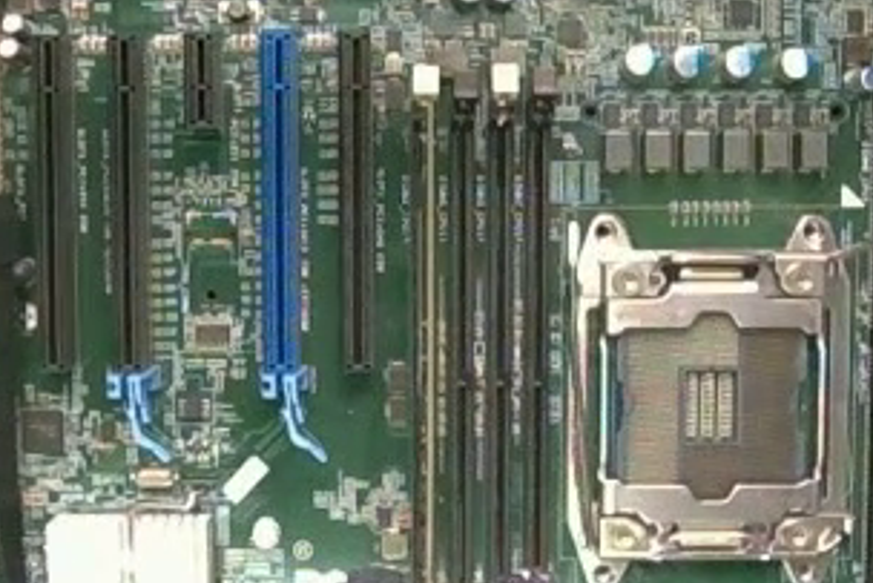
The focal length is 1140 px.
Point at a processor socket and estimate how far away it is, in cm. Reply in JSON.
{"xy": [710, 351], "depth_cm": 30.5}
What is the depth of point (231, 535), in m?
0.313
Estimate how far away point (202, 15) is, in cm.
30.7
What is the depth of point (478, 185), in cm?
30.6
